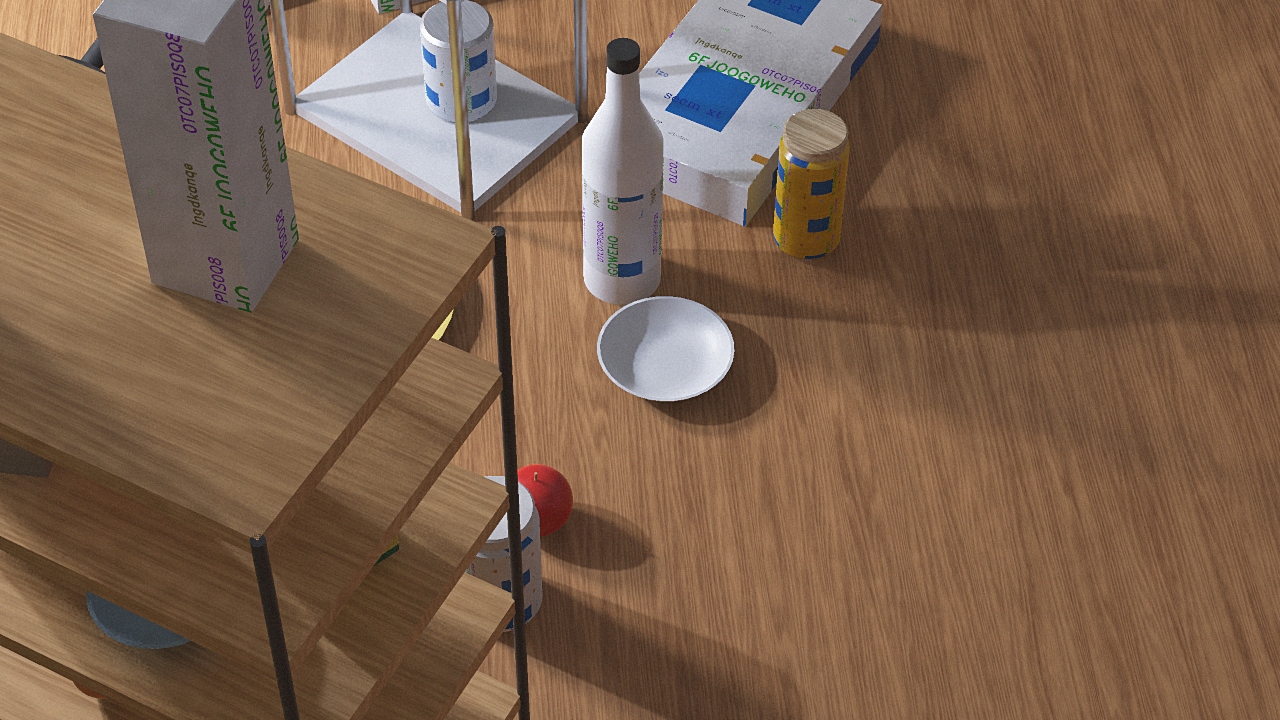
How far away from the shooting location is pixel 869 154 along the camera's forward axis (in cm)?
248.6

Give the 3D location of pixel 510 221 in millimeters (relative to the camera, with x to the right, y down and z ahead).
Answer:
(-130, -139, 2421)

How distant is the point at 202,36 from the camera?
50.33 inches

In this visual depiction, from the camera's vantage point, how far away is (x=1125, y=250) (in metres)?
2.402

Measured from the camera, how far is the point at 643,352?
2.306m

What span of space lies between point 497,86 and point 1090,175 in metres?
0.621

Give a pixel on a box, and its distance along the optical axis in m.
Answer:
(201, 142), 1.337 m

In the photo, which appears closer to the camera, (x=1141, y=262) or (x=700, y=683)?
(x=700, y=683)

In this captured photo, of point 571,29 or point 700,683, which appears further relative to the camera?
point 571,29

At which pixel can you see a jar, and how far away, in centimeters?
(811, 183), 230.2 centimeters

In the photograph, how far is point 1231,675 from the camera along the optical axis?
208.2cm

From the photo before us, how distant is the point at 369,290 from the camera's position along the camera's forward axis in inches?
57.23

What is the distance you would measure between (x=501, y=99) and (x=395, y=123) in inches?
4.49

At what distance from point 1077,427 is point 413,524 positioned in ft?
2.686

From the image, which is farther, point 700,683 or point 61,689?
point 700,683

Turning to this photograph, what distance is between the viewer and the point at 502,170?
2446 mm

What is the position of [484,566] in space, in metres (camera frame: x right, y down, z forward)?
(-0.131, 0.173, 2.022)

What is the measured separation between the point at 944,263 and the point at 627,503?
1.419ft

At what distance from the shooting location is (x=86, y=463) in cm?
136.9
